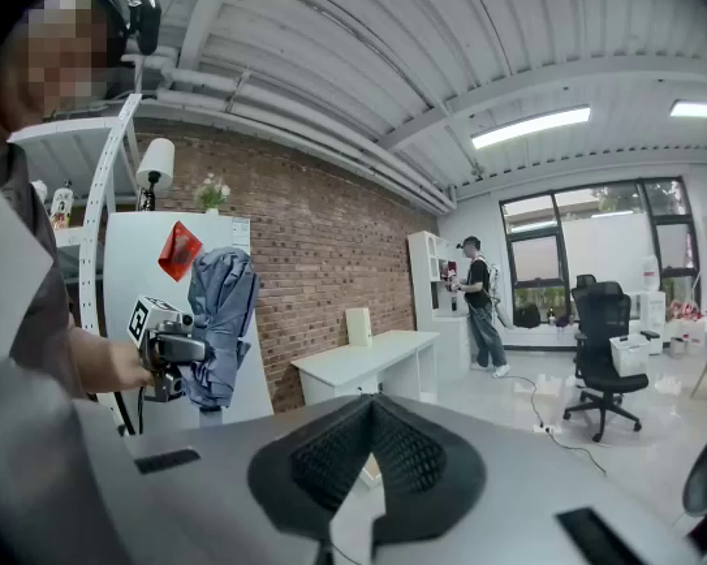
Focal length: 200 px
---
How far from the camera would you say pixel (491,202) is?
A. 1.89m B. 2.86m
B
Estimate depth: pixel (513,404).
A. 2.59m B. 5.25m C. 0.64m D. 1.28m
D
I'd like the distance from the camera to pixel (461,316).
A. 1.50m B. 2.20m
B
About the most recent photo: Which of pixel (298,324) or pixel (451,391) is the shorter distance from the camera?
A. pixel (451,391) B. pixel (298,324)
B
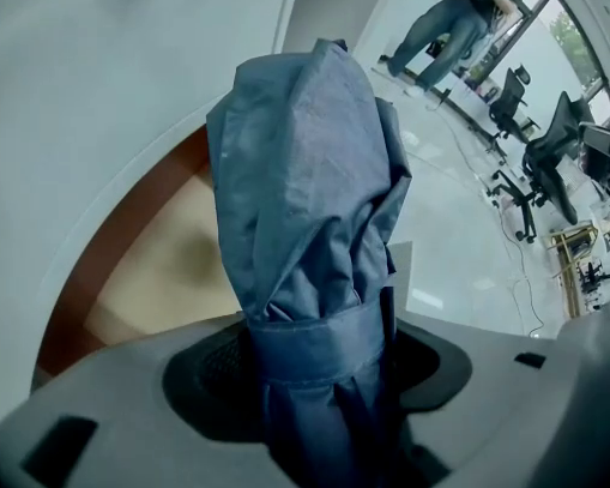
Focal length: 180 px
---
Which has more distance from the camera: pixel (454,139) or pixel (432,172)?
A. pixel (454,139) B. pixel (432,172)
A
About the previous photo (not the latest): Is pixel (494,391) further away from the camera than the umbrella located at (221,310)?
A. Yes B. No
A
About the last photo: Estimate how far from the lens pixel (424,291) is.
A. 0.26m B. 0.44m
B
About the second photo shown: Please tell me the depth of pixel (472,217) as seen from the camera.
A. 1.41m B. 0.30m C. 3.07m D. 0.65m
D
